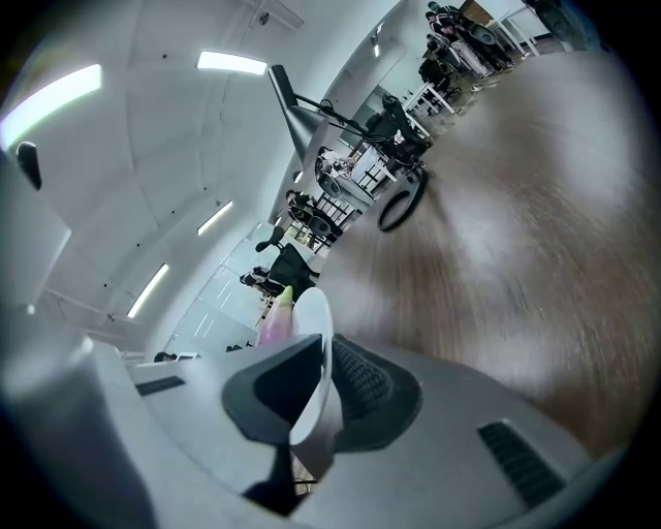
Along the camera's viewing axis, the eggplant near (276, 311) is 8.2 inches out.
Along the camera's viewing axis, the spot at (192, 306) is 123.5 inches out.
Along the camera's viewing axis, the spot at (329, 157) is 92.1 inches out.
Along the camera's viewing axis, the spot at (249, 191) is 168.1 inches out.
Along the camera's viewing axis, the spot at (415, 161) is 14.4 inches out.
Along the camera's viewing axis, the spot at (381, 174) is 129.5 inches out.
